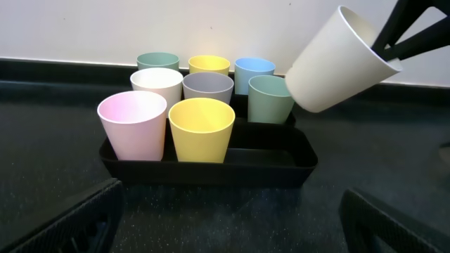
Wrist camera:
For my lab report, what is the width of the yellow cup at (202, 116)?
~68 millimeters.
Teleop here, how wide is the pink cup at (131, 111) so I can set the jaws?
~68 millimeters.
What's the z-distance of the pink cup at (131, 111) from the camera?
~295 millimeters.
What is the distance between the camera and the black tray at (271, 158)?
~349 millimeters.
